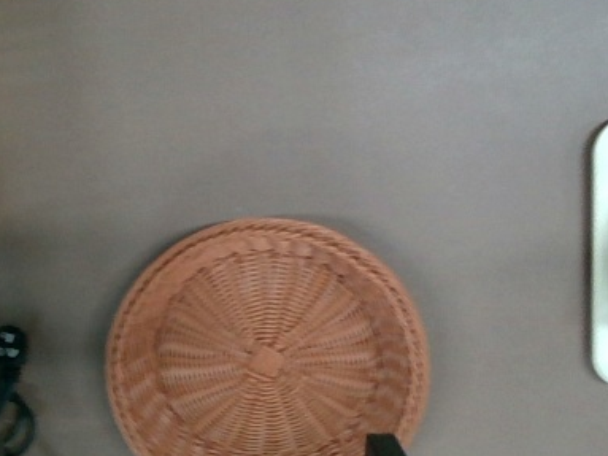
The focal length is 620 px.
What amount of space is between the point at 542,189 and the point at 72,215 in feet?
1.47

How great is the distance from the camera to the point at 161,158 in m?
0.57

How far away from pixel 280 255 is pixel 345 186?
8.9cm

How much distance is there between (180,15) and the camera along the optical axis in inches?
21.72

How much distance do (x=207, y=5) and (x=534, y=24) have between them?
29.4 cm

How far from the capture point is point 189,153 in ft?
1.88

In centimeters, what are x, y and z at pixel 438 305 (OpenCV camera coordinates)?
(13.1, 7.7, 61.2)

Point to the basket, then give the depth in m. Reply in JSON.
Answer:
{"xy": [269, 364], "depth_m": 0.598}

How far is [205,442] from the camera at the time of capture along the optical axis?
1.999 feet

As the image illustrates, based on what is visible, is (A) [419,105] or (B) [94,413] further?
(B) [94,413]

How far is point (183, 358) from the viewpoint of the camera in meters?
0.59

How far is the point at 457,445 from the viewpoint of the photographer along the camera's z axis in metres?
0.64

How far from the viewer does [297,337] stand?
1.951 feet

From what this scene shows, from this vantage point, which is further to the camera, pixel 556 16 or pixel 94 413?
pixel 94 413

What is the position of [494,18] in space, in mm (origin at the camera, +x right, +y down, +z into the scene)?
(170, -188, 566)

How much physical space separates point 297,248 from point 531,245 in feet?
0.75

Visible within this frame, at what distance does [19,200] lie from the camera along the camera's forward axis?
1.881 ft
